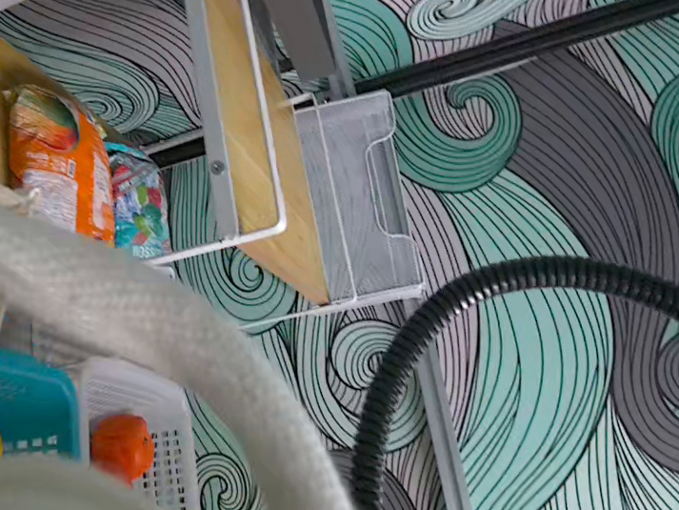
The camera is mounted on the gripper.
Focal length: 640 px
Operator: Which is the more faraway one, point x=255, y=5 or point x=476, y=76?
Robot: point x=476, y=76
Operator: how far away is point x=140, y=225 from the camera in this shot
Answer in cm.
Robot: Roughly 56.2 cm from the viewpoint.
Operator: Point x=140, y=225 to point x=460, y=209, how far? Answer in cm.
Robot: Roughly 53.0 cm in a straight line.
